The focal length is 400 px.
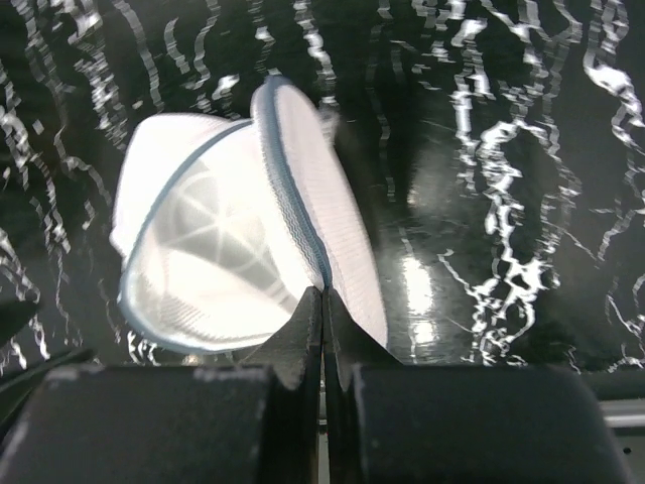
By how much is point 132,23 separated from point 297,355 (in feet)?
1.129

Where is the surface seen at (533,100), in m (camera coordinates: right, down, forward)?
(0.151, -0.107, 0.286)

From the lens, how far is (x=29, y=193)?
370 millimetres

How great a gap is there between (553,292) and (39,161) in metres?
0.466

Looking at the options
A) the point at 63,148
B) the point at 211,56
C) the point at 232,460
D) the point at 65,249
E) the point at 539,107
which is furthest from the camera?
the point at 65,249

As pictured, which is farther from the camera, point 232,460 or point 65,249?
point 65,249

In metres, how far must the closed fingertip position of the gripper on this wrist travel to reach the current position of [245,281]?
0.169

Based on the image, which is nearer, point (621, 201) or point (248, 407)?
point (248, 407)

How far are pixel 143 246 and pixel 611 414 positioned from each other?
0.409 meters

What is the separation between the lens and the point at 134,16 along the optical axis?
1.034 feet

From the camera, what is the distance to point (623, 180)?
289 mm

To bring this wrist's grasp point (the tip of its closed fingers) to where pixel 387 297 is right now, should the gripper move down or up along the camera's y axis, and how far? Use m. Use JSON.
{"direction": "down", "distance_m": 0.025}

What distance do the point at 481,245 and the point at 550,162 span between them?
0.079 m

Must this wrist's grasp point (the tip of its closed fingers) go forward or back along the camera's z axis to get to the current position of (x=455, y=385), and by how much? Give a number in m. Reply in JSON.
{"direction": "back", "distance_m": 0.116}

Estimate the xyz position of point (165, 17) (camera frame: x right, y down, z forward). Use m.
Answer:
(-0.128, -0.182, 0.311)

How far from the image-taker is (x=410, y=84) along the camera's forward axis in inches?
11.66

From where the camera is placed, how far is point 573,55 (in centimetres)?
27.5

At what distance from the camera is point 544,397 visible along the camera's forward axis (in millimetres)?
32

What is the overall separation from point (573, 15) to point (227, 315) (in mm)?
327

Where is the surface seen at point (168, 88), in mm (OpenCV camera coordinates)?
(-131, -131, 325)

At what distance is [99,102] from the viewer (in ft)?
1.106

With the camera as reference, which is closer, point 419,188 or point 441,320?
point 419,188

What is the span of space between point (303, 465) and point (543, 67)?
0.313 meters

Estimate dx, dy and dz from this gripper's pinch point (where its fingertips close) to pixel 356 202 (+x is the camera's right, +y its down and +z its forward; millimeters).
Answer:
(26, -55, 175)

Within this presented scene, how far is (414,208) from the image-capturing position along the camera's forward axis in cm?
31.8

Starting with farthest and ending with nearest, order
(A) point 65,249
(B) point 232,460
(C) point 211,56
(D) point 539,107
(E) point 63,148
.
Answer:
(A) point 65,249, (E) point 63,148, (C) point 211,56, (D) point 539,107, (B) point 232,460

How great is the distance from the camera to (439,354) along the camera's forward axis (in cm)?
34.6
